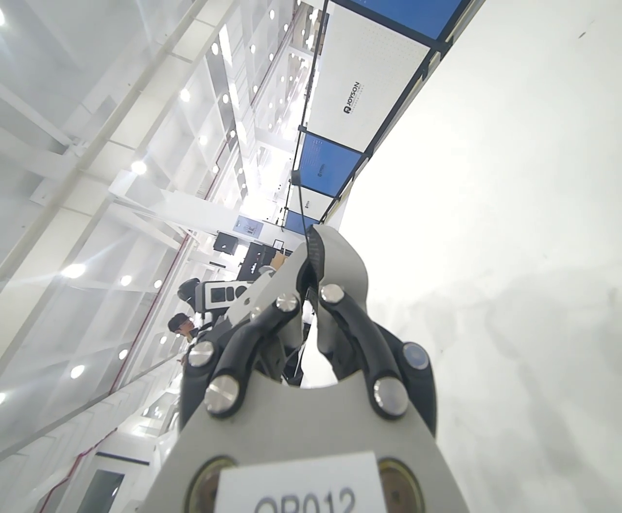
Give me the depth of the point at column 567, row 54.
Approx. 6.1 inches
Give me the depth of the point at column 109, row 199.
Approx. 200.3 inches
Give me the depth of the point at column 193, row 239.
Approx. 305.9 inches
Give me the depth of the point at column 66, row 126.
Approx. 188.4 inches
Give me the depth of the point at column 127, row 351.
Approx. 275.7 inches
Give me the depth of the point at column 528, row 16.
Approx. 7.8 inches
